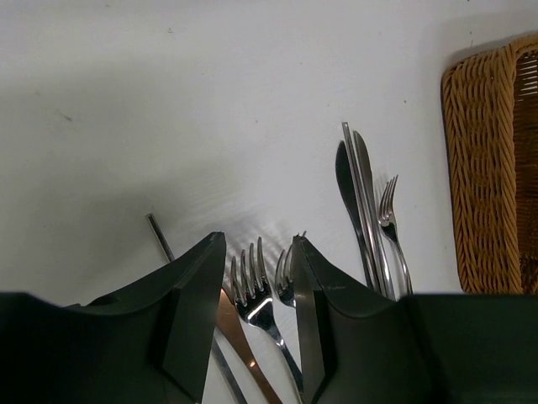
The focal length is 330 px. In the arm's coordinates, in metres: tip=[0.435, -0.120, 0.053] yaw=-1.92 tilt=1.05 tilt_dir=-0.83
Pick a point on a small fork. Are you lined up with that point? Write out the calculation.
Small fork: at (253, 296)
Where the gripper would land if it went straight down: (213, 235)
Gap right in the picture ~ 0.027 m
Gap up in the picture ~ -0.038 m
Picture right, in the arm's axes = (cos(yaw), sin(yaw)) = (cos(-1.92), sin(-1.92)) = (-0.342, -0.940)
Picture up, in the arm's axes = (-sin(yaw), cos(yaw)) = (0.940, -0.342)
Move = gap right * picture right + gap up * picture up = 0.027 * (-0.342, -0.940) + (-0.038) * (0.940, -0.342) = (-0.045, -0.012) m
Goal = tip + move = (0.435, -0.120) + (-0.045, -0.012) = (0.390, -0.132) m
Distance to move = sqrt((-0.045)**2 + (-0.012)**2) = 0.047 m
Lined up (within 0.02 m)? 0.047 >= 0.02, so no
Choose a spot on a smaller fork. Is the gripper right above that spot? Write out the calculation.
Smaller fork: at (387, 219)
Where the gripper would land if it went straight down: (213, 235)
Gap right in the picture ~ 0.168 m
Gap up in the picture ~ 0.004 m
Picture right, in the arm's axes = (cos(yaw), sin(yaw)) = (cos(-1.92), sin(-1.92)) = (-0.342, -0.940)
Picture up, in the arm's axes = (-sin(yaw), cos(yaw)) = (0.940, -0.342)
Move = gap right * picture right + gap up * picture up = 0.168 * (-0.342, -0.940) + 0.004 * (0.940, -0.342) = (-0.054, -0.159) m
Goal = tip + move = (0.435, -0.120) + (-0.054, -0.159) = (0.381, -0.279) m
Distance to move = sqrt((-0.054)**2 + (-0.159)**2) = 0.168 m
Lined up (within 0.02 m)? 0.168 >= 0.02, so no
